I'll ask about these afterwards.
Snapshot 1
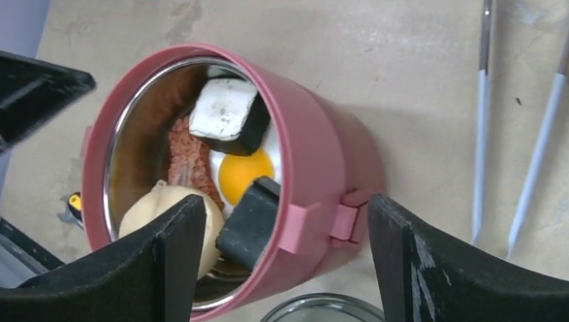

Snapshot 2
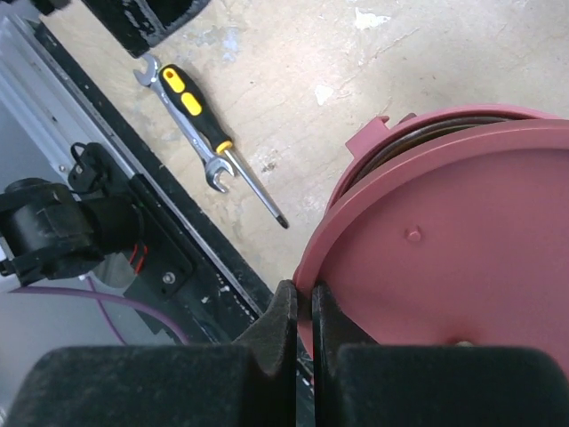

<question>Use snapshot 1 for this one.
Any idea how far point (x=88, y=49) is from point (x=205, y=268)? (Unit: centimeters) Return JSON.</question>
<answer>{"estimate_cm": 43.0}</answer>
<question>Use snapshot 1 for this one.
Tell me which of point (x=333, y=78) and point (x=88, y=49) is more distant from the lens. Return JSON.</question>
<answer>{"estimate": "point (x=88, y=49)"}</answer>
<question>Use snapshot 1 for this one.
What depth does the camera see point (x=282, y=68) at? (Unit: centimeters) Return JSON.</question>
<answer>{"estimate_cm": 38.5}</answer>
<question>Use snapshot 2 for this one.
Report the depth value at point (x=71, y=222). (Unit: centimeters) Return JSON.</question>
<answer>{"estimate_cm": 36.0}</answer>
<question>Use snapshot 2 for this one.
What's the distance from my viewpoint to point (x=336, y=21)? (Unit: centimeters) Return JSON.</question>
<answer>{"estimate_cm": 33.2}</answer>
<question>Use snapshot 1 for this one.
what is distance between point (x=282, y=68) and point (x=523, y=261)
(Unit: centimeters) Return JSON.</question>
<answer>{"estimate_cm": 24.5}</answer>
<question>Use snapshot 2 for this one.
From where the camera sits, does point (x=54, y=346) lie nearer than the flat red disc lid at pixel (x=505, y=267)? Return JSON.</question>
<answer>{"estimate": false}</answer>
